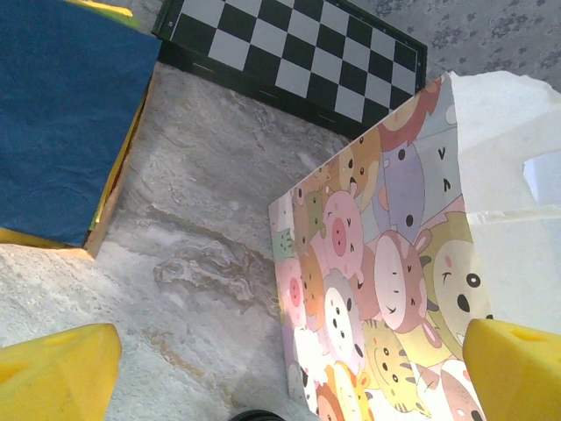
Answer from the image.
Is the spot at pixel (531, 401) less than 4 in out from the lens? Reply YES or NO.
YES
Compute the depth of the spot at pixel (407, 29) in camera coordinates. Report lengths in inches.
21.9
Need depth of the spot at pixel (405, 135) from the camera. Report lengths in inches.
7.1
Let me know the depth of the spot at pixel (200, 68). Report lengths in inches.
15.3
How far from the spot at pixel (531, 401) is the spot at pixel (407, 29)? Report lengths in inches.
24.0
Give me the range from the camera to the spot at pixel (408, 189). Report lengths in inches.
6.9
